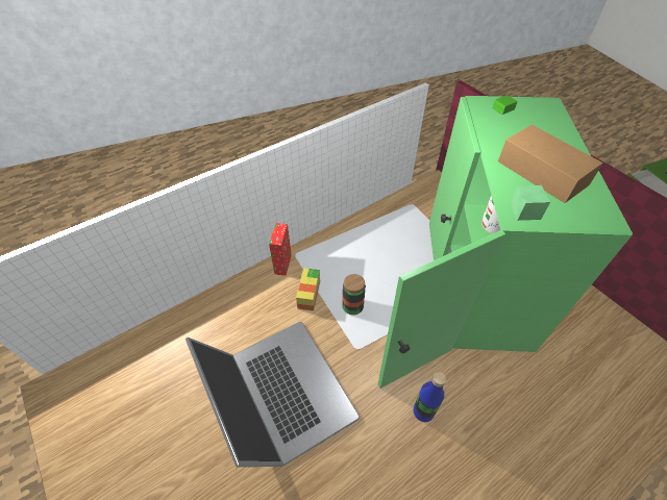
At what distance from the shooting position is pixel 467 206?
117.5 cm

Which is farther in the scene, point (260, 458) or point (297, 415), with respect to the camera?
point (297, 415)

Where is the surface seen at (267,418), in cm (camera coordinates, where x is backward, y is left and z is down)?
(-115.3, 18.2, 46.2)

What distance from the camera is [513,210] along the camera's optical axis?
0.914 meters

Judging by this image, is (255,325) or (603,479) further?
(255,325)

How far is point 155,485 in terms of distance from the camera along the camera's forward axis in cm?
106.0

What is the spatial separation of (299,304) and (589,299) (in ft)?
3.177

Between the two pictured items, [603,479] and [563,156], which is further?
[603,479]

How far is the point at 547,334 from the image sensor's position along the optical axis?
47.29 inches

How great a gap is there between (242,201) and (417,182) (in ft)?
2.454

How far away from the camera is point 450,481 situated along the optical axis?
3.487 feet

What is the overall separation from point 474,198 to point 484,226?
4.67 inches

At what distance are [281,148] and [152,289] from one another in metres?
0.684

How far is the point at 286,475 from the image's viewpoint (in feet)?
3.522

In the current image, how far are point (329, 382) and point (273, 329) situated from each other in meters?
0.255

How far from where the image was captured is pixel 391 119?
167.9 cm

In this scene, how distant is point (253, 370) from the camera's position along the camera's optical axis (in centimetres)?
124.0

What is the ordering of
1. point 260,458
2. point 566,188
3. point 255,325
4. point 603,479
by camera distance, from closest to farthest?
point 566,188, point 260,458, point 603,479, point 255,325

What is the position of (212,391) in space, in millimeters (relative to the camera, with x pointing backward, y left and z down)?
(-1013, 293, 341)

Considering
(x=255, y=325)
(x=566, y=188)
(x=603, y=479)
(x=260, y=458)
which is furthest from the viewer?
(x=255, y=325)

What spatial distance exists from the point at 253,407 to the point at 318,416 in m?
0.179

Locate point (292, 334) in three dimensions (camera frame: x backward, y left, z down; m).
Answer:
(-1.314, 0.129, 0.266)

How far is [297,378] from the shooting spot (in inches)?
48.19
